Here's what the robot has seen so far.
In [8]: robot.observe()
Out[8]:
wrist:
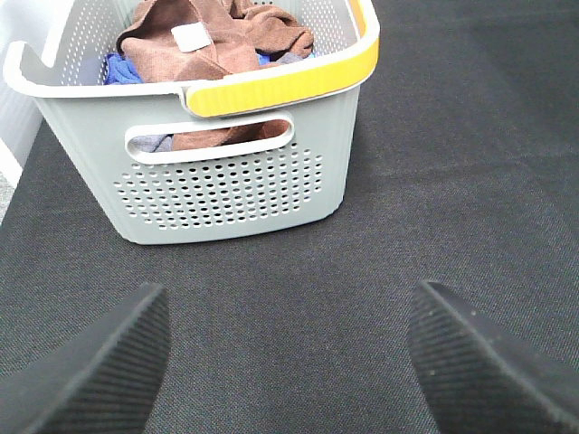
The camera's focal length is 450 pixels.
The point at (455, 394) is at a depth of 0.095 metres.
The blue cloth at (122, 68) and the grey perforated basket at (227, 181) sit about 0.221 metres from each other.
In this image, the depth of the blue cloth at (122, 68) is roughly 0.488 metres.
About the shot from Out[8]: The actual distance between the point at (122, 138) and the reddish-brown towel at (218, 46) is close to 0.225 metres.
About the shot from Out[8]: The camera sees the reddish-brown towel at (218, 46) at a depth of 0.498 metres.
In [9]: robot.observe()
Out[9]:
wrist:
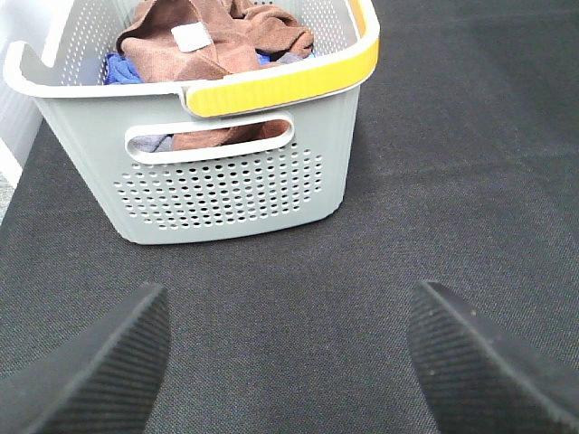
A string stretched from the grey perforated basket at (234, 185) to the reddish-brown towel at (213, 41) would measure 0.218 metres.
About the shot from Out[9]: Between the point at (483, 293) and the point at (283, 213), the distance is 0.188 metres.
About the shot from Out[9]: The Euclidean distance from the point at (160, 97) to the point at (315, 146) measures 0.125 metres.
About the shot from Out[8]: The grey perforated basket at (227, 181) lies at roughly 0.363 metres from the camera.
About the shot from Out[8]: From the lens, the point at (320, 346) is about 0.363 metres away.
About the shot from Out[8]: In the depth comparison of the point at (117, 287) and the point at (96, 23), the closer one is the point at (117, 287).
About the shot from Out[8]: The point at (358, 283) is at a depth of 0.399 metres.
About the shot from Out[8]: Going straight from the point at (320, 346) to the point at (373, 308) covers 0.057 metres.
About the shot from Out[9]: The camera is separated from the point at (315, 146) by 0.355 metres.
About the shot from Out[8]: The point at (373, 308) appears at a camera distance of 0.383 metres.
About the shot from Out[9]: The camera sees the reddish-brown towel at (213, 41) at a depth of 0.503 metres.
